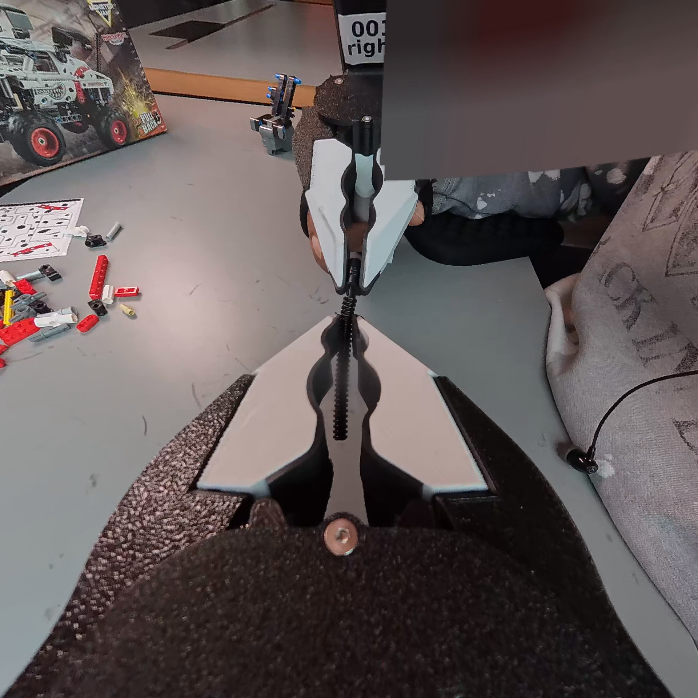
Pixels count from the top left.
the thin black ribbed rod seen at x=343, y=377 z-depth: 0.140m
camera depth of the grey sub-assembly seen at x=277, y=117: 0.404m
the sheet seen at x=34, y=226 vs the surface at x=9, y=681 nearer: The surface at x=9, y=681
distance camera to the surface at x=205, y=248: 0.292m
